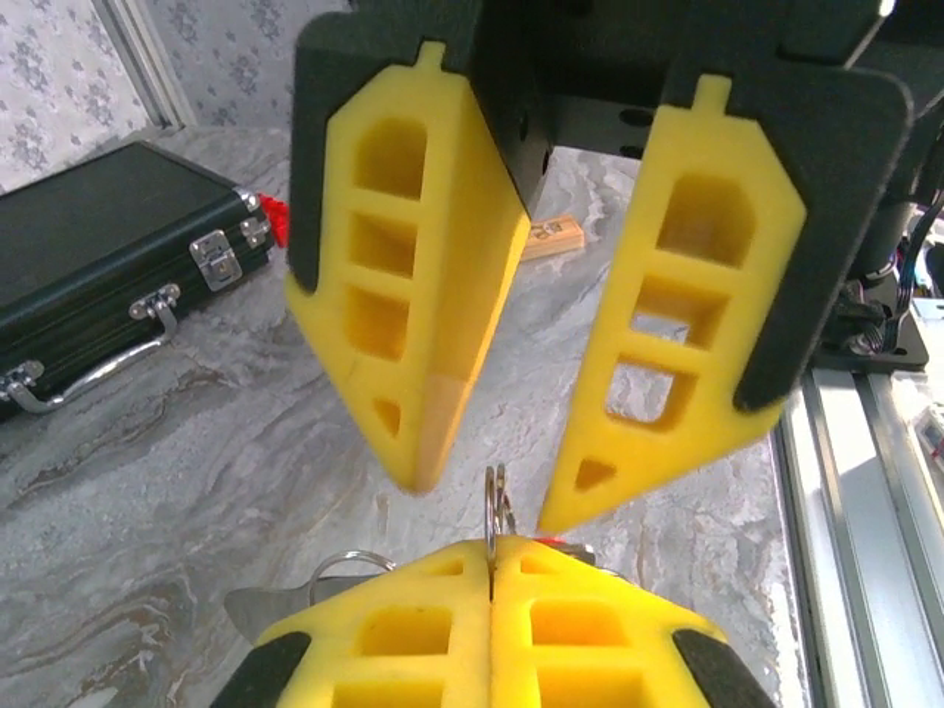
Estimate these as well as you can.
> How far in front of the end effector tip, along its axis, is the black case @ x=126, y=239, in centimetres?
approximately 31.6 cm
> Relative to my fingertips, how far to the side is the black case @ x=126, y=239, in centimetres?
24.6 cm left
